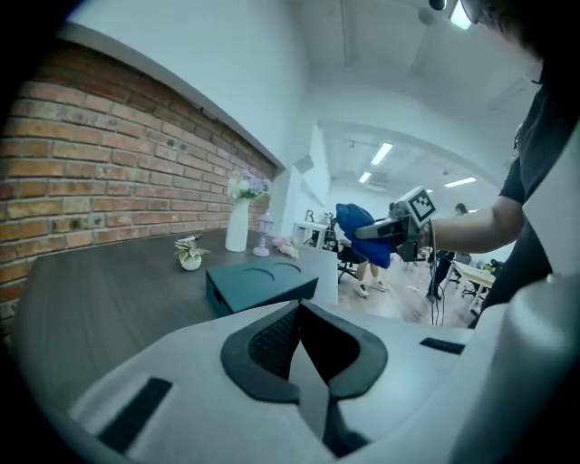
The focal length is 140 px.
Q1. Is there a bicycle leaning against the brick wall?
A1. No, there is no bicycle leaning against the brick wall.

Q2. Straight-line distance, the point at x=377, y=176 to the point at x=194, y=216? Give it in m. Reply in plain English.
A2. About 5.16 m apart.

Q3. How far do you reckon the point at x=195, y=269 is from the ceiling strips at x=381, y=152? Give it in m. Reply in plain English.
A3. Roughly 3.93 m in a straight line.

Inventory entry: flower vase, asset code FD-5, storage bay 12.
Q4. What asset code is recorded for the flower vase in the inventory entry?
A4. The asset code recorded for the flower vase is FD-5.

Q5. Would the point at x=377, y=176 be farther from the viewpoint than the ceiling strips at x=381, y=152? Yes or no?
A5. yes

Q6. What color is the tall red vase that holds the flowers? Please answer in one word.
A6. White

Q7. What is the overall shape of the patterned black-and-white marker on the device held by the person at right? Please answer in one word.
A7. Square

